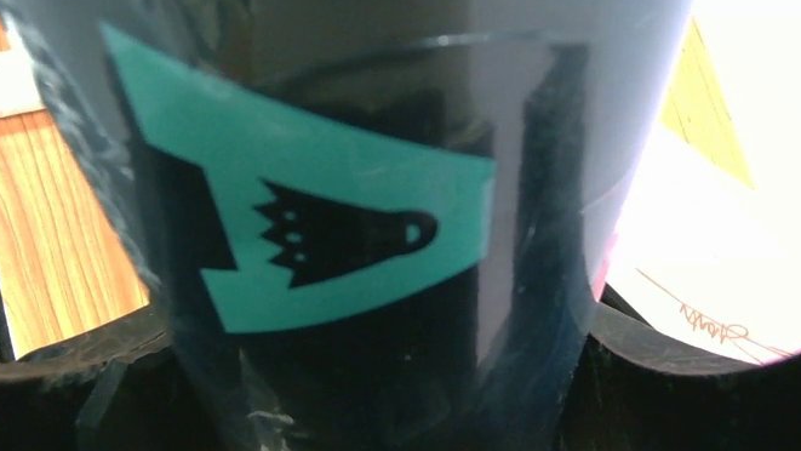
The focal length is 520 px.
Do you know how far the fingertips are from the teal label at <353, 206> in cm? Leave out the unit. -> 10.1
